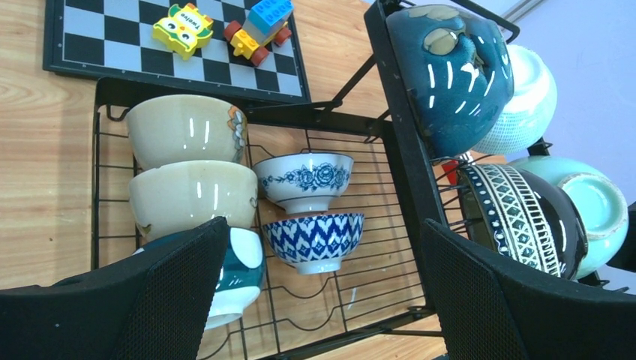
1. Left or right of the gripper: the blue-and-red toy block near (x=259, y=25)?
left
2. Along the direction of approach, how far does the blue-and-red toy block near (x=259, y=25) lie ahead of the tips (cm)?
34.4
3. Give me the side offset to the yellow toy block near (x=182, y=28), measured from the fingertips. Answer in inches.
left by 7.1
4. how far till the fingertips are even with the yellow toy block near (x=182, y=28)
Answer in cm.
31.8
